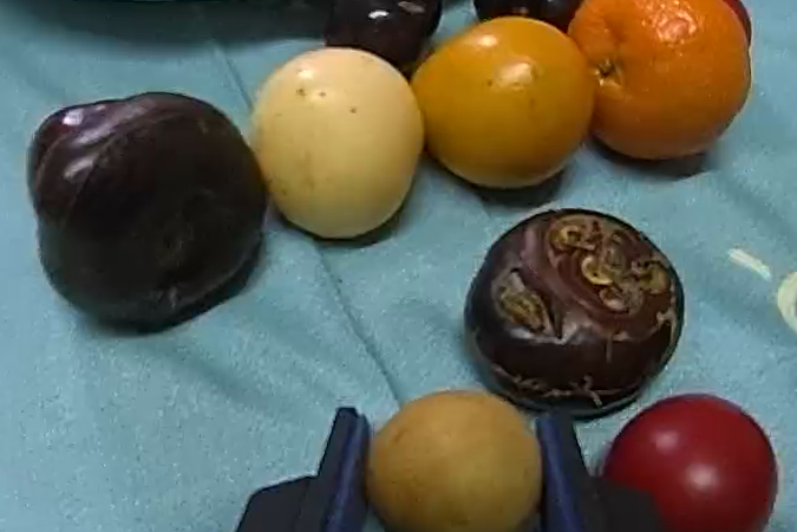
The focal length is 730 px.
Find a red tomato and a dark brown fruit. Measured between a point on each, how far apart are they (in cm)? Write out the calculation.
Red tomato: at (692, 474), depth ≈ 10.6 cm
Dark brown fruit: at (574, 311), depth ≈ 12.6 cm
Difference across the image ≈ 3.0 cm
Depth difference = 12.6 - 10.6 = 2.0 cm
Distance = √(difference across the image² + depth difference²) = √(3.0² + 2.0²) = 3.6 cm
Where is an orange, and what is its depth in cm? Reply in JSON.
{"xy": [668, 63], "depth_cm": 15.0}
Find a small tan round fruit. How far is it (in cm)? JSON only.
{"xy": [452, 471], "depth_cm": 10.3}
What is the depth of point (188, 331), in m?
0.136
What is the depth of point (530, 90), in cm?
14.3
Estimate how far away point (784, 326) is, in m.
0.152
